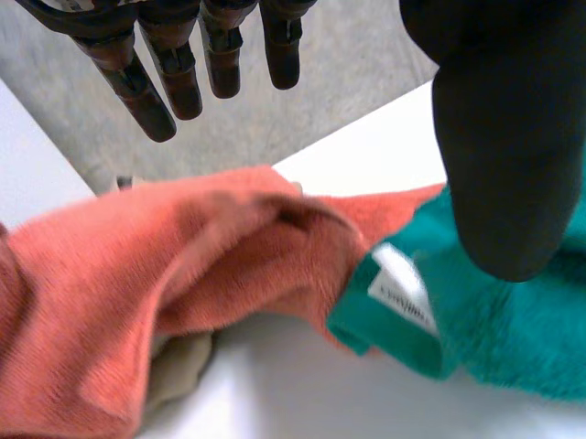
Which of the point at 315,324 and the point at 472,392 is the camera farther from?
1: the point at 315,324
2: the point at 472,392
1
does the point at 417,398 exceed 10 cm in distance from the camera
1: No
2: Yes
2
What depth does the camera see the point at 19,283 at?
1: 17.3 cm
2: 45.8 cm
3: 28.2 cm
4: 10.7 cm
1
